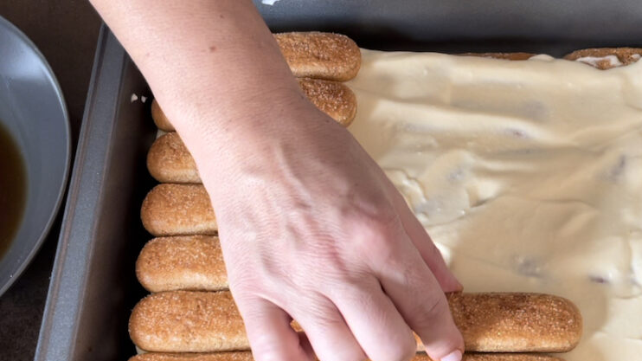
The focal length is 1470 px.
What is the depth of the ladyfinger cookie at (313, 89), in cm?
72.2
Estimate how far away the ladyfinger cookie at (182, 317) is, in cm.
69.3
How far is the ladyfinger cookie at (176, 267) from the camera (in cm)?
70.2
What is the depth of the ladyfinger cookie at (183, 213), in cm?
71.2
